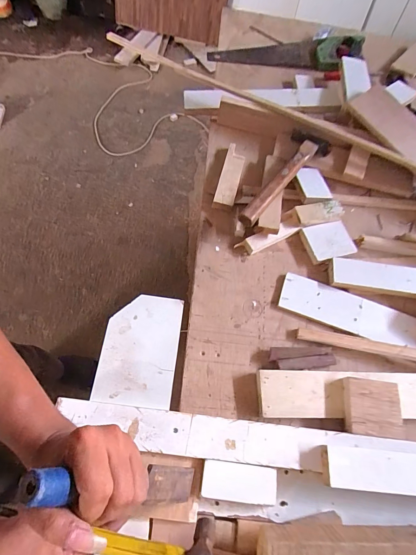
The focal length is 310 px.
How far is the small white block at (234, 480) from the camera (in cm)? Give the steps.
Opposite edges: (201, 479), (276, 488)
True span ≈ 10.2 cm
Span in pixels = √((276 - 201)² + (488 - 479)²) = 76 px
Depth = focal length × true span / span in pixels = 310 × 10.2 / 76 = 41.6 cm
